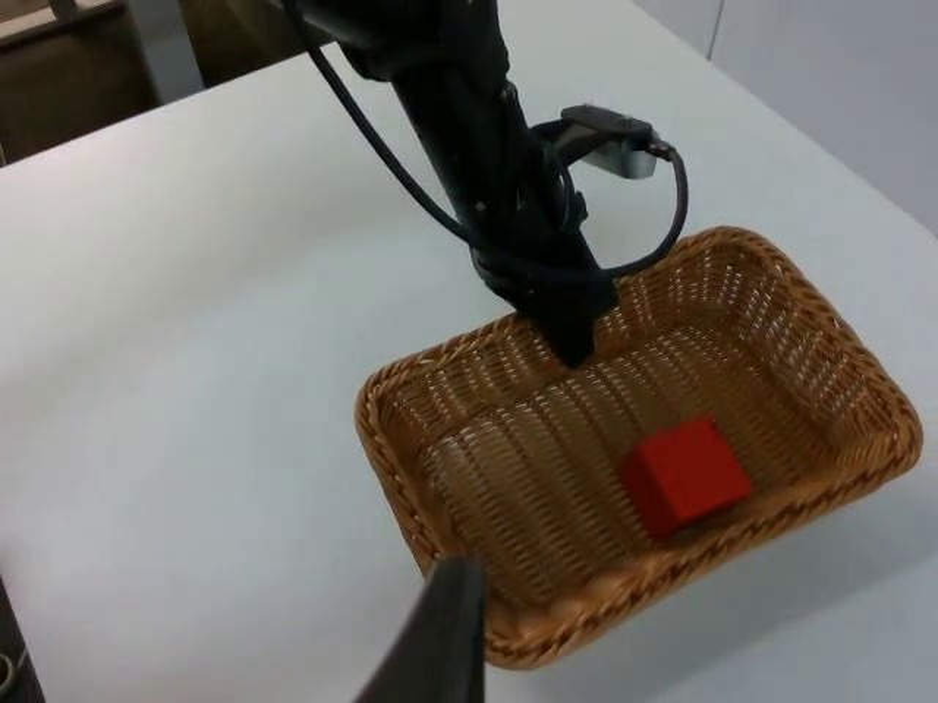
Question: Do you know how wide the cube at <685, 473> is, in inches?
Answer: 2.6 inches

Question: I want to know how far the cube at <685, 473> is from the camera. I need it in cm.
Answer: 50.0 centimetres

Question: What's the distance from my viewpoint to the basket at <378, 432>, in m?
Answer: 0.509 metres

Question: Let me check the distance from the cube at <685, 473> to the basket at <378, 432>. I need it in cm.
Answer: 17.4 centimetres

